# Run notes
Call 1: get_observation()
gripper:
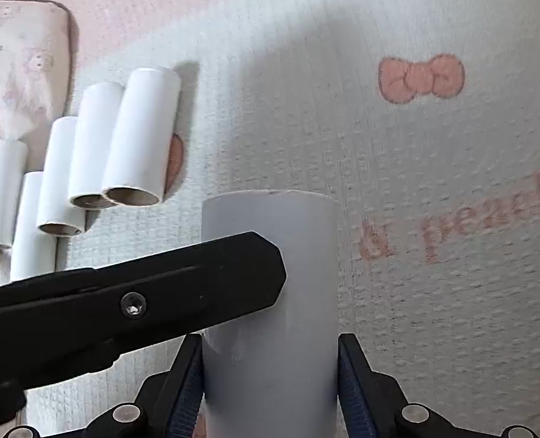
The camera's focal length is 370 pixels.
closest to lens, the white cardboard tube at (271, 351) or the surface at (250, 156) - the white cardboard tube at (271, 351)
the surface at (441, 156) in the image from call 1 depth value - 7 inches
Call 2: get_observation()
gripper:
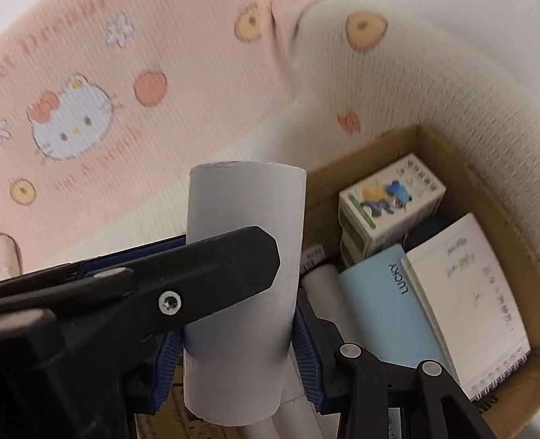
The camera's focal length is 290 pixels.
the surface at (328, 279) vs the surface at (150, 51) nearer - the surface at (328, 279)
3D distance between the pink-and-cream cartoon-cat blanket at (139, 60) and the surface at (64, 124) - 7 inches
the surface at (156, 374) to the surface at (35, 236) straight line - 23 inches
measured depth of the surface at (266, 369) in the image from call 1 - 4 inches
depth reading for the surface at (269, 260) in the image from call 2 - 4 inches
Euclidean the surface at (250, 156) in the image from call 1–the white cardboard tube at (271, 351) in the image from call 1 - 6 inches
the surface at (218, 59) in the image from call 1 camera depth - 10 inches
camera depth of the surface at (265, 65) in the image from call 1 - 9 inches
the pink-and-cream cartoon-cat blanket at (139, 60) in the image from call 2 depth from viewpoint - 15 inches
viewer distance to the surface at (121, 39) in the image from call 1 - 13 inches
